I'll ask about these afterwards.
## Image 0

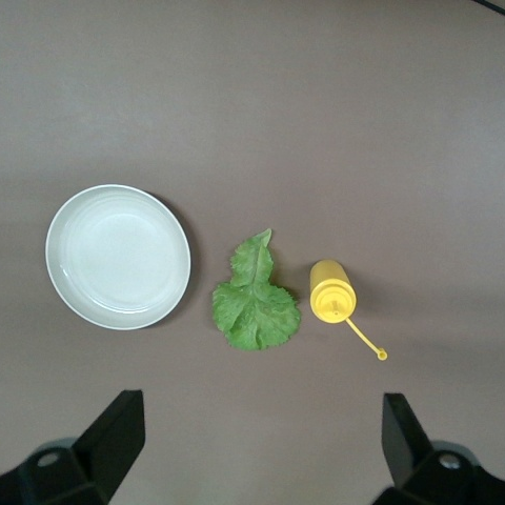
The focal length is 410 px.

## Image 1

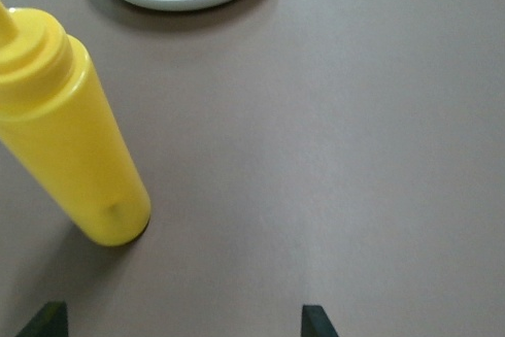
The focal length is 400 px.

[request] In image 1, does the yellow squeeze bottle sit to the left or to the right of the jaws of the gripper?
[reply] left
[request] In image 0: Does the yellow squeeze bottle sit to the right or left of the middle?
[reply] right
